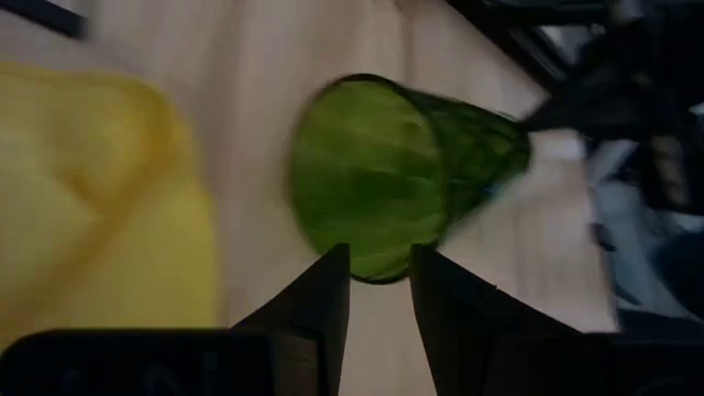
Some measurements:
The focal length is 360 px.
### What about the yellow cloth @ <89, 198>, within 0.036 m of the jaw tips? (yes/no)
no

